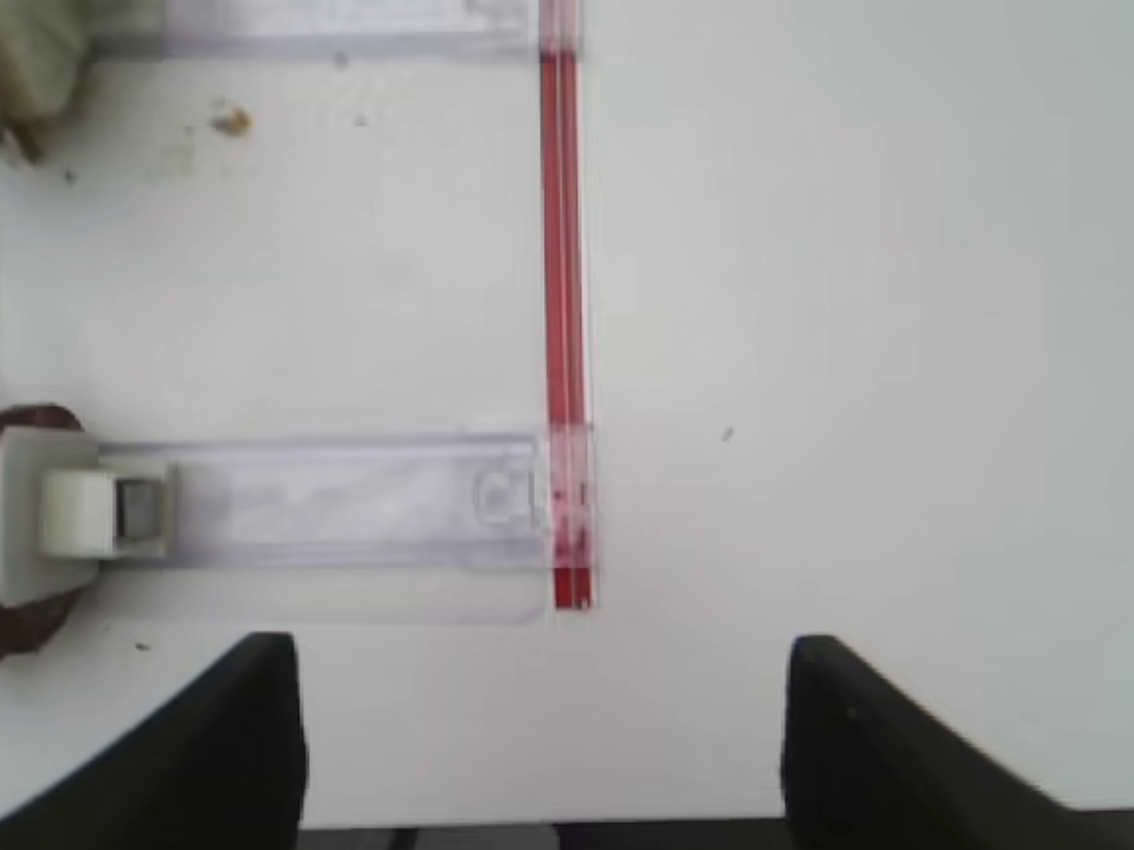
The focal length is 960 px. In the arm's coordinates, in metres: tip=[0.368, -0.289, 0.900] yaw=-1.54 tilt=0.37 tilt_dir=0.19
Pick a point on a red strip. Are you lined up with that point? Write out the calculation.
Red strip: pixel (561, 68)
Where the gripper would land: (571, 557)
Gap right in the image ≈ -0.005 m
Gap up in the image ≈ 0.134 m
Image right, in the arm's axes = (cos(yaw), sin(yaw)) = (cos(-1.54), sin(-1.54)) = (0.031, -1.000)
Image up, in the arm's axes = (-sin(yaw), cos(yaw)) = (1.000, 0.031)
Move = gap right × image right + gap up × image up = -0.005 × (0.031, -1.000) + 0.134 × (1.000, 0.031) = (0.134, 0.009) m
Goal = tip + move = (0.368, -0.289) + (0.134, 0.009) = (0.502, -0.280) m
Length of the move = √(0.134² + 0.009²) = 0.134 m
Lined up (within 0.02 m)? 0.134 ≥ 0.02, so no
